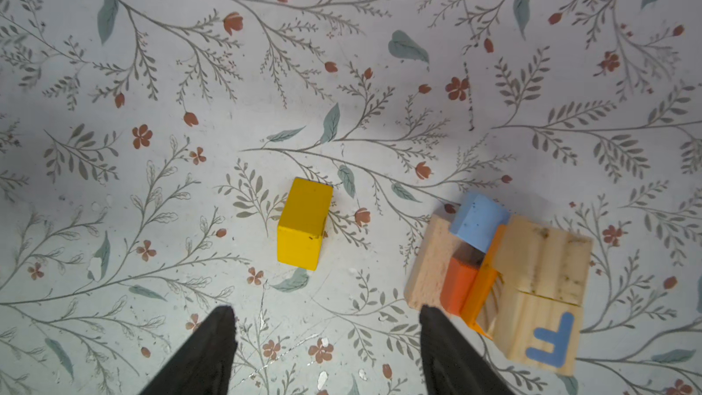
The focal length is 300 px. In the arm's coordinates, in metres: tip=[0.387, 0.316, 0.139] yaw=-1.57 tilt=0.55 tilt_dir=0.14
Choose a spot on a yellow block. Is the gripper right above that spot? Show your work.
Yellow block: at (300, 224)
Going straight down, the gripper lands at: (338, 244)
Gap right in the image ≈ -0.023 m
Gap up in the image ≈ 0.017 m
Image right, in the arm's axes = (cos(yaw), sin(yaw)) = (cos(-1.57), sin(-1.57)) = (0.001, -1.000)
Image up, in the arm's axes = (-sin(yaw), cos(yaw)) = (1.000, 0.001)
Move = gap right × image right + gap up × image up = -0.023 × (0.001, -1.000) + 0.017 × (1.000, 0.001) = (0.017, 0.023) m
Target = tip + move = (0.387, 0.316) + (0.017, 0.023) = (0.404, 0.339) m
Distance to move = √(0.017² + 0.023²) = 0.029 m
Lined up (within 0.02 m)? 0.029 ≥ 0.02, so no
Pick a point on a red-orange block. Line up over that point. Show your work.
Red-orange block: at (460, 276)
Going straight down, the gripper lands at: (338, 244)
Gap right in the image ≈ 0.076 m
Gap up in the image ≈ -0.012 m
Image right, in the arm's axes = (cos(yaw), sin(yaw)) = (cos(-1.57), sin(-1.57)) = (0.001, -1.000)
Image up, in the arm's axes = (-sin(yaw), cos(yaw)) = (1.000, 0.001)
Move = gap right × image right + gap up × image up = 0.076 × (0.001, -1.000) + (-0.012) × (1.000, 0.001) = (-0.012, -0.076) m
Target = tip + move = (0.387, 0.316) + (-0.012, -0.076) = (0.375, 0.240) m
Distance to move = √((-0.012)² + (-0.076)²) = 0.077 m
Lined up to begin with (within 0.02 m)? 0.077 ≥ 0.02, so no
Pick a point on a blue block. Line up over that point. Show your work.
Blue block: at (481, 215)
Going straight down, the gripper lands at: (338, 244)
Gap right in the image ≈ 0.089 m
Gap up in the image ≈ 0.023 m
Image right, in the arm's axes = (cos(yaw), sin(yaw)) = (cos(-1.57), sin(-1.57)) = (0.001, -1.000)
Image up, in the arm's axes = (-sin(yaw), cos(yaw)) = (1.000, 0.001)
Move = gap right × image right + gap up × image up = 0.089 × (0.001, -1.000) + 0.023 × (1.000, 0.001) = (0.023, -0.089) m
Target = tip + move = (0.387, 0.316) + (0.023, -0.089) = (0.410, 0.227) m
Distance to move = √(0.023² + (-0.089)²) = 0.092 m
Lined up to begin with (within 0.02 m)? 0.092 ≥ 0.02, so no
